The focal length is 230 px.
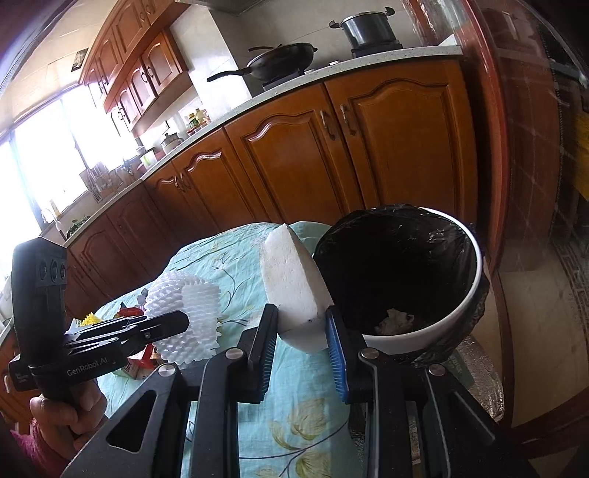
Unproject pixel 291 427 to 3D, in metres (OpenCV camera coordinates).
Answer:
(-0.007, 0.151, 0.154)

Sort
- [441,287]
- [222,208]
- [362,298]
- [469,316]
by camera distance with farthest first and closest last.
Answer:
[222,208], [362,298], [441,287], [469,316]

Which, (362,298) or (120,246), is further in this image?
(120,246)

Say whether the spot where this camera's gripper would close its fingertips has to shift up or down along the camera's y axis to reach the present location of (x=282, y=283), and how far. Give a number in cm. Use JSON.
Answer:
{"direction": "up", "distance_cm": 1.9}

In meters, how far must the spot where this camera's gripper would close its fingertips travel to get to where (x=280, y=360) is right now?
0.118

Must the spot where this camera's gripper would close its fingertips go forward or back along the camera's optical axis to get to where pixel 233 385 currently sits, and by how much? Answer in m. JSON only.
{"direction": "back", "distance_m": 0.066}

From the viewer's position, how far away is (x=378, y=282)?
1.120 ft

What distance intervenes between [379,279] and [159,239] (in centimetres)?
156.4

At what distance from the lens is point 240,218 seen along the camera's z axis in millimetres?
1152

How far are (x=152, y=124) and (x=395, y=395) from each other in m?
2.452

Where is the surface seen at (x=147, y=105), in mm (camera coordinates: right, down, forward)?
(-1107, -1072, 1110)

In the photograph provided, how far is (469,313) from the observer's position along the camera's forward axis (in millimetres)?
147

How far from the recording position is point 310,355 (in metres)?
0.211

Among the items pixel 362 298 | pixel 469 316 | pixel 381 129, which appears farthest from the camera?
pixel 381 129

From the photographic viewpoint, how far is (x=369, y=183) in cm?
77.4

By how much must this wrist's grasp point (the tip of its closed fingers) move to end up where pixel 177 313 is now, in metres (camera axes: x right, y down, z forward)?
(-0.102, 0.014, 0.036)

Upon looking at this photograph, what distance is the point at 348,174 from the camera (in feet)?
2.554

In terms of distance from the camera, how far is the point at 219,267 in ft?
1.402

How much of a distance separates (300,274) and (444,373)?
0.089 m

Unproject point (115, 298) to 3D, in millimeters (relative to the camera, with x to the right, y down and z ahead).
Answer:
(-1202, 299, 1096)

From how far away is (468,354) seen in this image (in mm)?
340

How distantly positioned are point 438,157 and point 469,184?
154 millimetres

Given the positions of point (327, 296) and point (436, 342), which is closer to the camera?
point (327, 296)

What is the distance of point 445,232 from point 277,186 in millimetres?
784

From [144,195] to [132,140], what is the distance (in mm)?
953

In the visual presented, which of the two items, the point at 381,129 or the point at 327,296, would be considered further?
the point at 381,129

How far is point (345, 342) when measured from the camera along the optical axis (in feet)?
0.286
